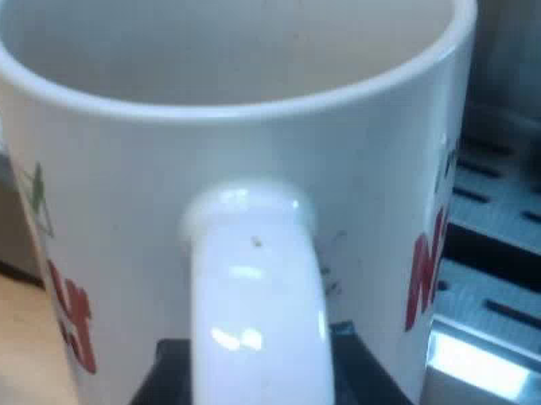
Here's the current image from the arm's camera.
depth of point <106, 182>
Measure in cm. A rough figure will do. I'd estimate 12 centimeters.
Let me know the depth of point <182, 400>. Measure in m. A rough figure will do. Around 0.09 meters.
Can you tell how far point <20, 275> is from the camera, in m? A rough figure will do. Depth: 0.34 meters.
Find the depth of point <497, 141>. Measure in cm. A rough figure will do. It's roughly 33 centimeters from the lens.
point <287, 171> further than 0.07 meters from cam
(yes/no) yes
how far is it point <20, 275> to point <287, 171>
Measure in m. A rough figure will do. My estimate is 0.25 meters.
